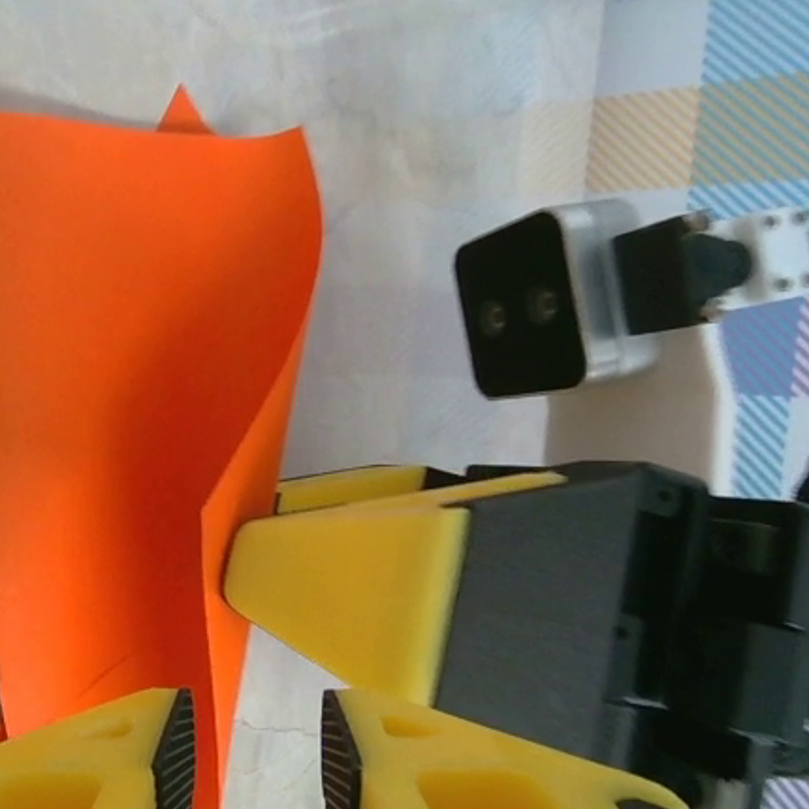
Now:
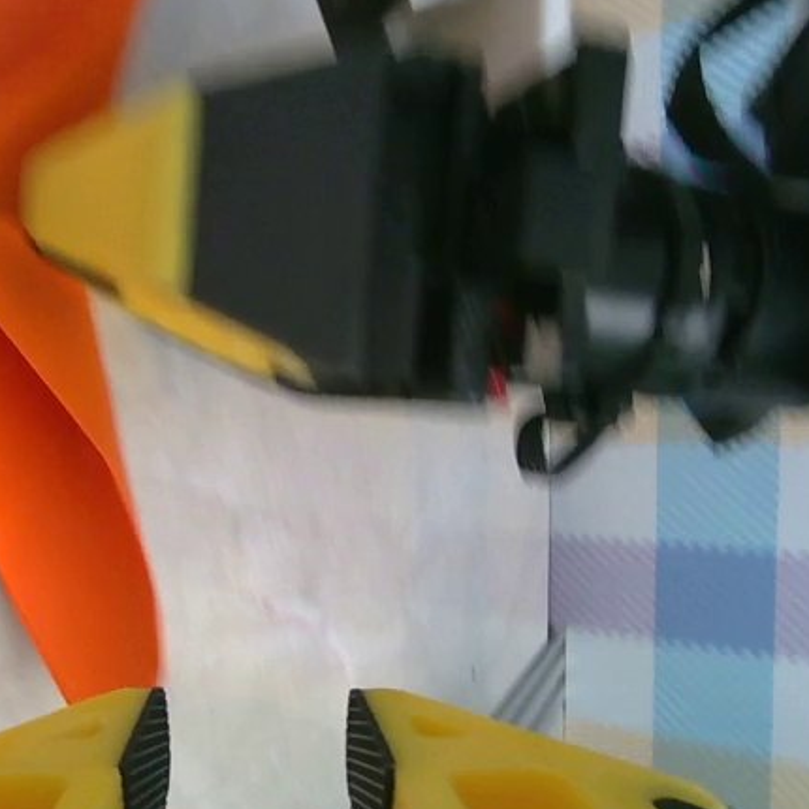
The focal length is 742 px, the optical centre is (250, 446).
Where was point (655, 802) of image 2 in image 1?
on the gripper
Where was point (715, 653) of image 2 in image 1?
out of view
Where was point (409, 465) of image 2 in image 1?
hidden
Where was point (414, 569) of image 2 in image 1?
hidden
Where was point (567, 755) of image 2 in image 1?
on the gripper
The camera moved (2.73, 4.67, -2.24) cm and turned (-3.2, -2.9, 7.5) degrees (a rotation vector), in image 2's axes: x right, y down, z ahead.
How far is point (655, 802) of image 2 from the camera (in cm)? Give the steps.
Match in image 1: it moves with the camera, so can't triangulate
Depth by eye ~ 6.2 cm
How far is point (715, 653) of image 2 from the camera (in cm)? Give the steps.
Match in image 1: out of view, so can't triangulate
Depth by eye ~ 62.9 cm
